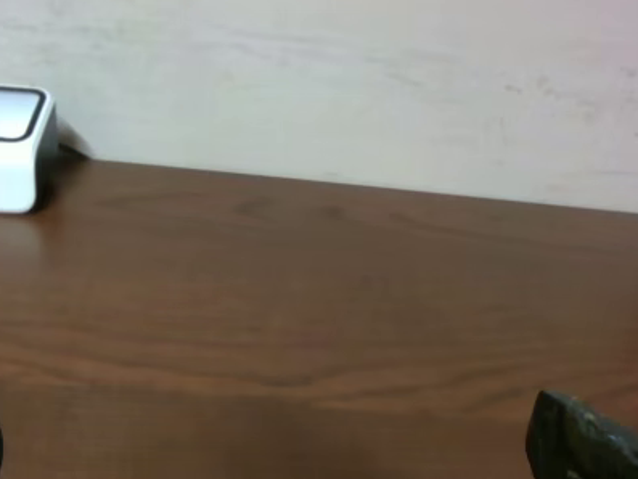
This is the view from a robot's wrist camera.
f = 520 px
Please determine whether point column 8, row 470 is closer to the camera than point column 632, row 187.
Yes
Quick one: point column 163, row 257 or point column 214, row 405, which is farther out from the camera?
point column 163, row 257
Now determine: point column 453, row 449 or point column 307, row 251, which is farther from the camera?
point column 307, row 251
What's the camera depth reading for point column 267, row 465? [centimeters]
27.6
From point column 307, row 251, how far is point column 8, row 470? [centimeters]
29.7
